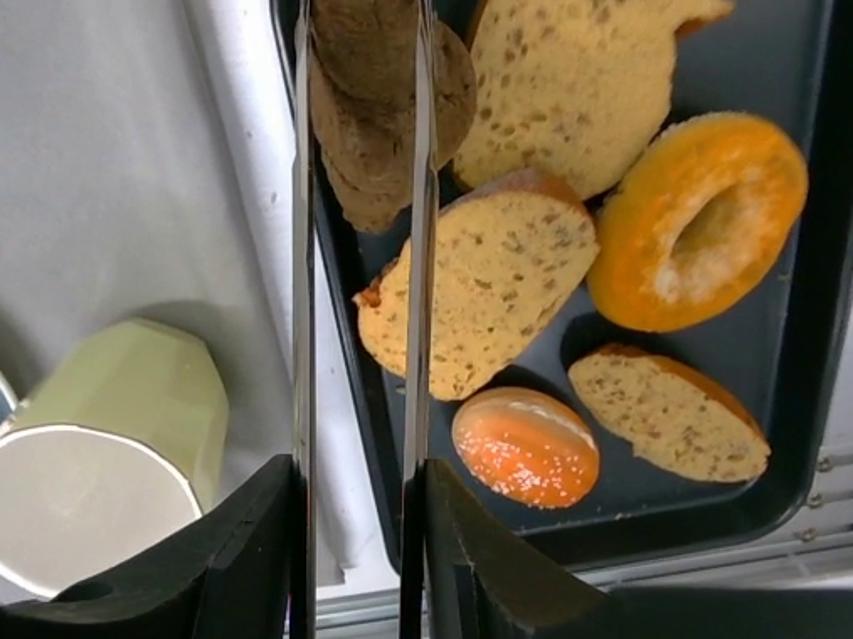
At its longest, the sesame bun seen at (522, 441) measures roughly 7.8 centimeters.
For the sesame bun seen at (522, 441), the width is 5.4 centimeters.
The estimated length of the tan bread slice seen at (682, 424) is 10.9 centimeters.
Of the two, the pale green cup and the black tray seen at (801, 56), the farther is the black tray.
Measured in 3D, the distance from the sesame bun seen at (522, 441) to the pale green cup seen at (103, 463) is 18.7 centimeters.
